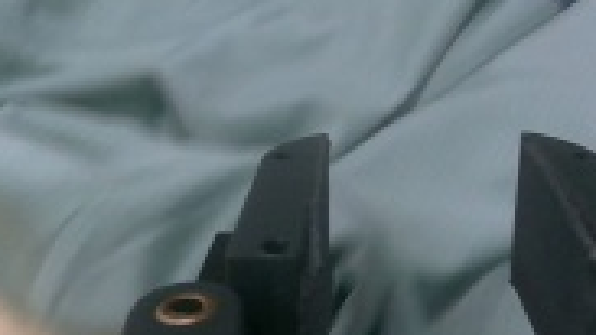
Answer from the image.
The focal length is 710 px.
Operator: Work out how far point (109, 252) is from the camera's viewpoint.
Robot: 7.8 in
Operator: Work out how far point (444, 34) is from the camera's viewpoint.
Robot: 8.8 in
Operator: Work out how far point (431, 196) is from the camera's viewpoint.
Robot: 7.6 in
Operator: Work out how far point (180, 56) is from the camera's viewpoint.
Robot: 9.1 in
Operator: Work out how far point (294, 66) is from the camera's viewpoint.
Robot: 8.9 in
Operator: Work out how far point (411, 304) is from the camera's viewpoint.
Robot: 7.0 in
